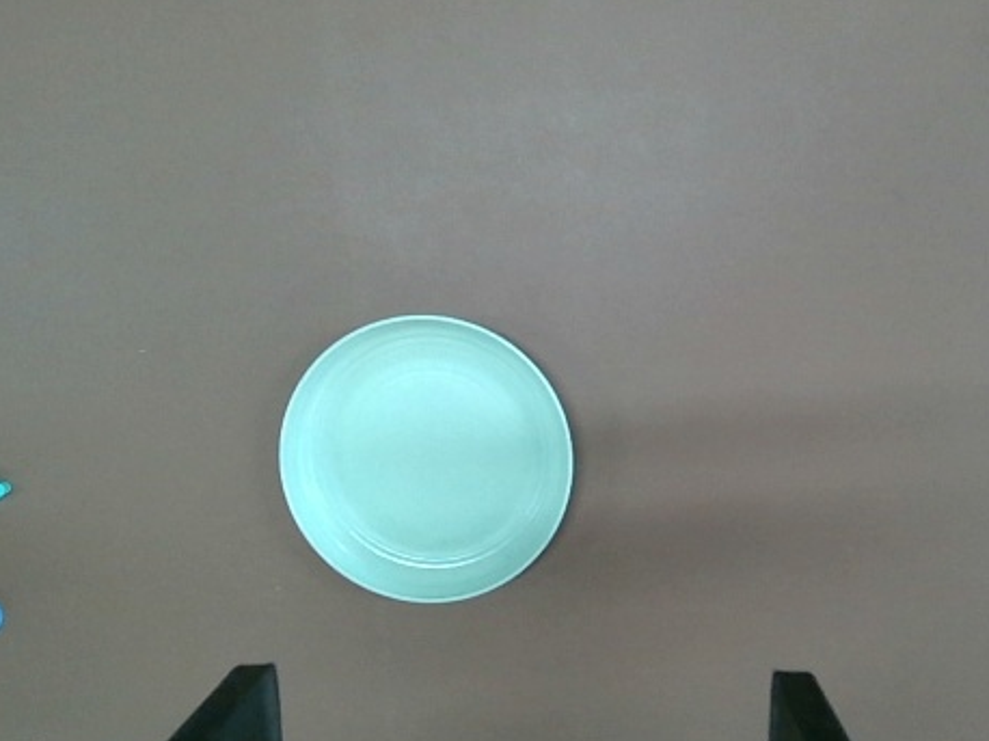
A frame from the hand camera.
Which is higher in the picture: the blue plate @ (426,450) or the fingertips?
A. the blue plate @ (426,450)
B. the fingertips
A.
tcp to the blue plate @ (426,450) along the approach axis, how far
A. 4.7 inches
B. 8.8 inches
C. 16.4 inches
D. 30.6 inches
C.
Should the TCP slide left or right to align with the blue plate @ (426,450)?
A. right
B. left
B.
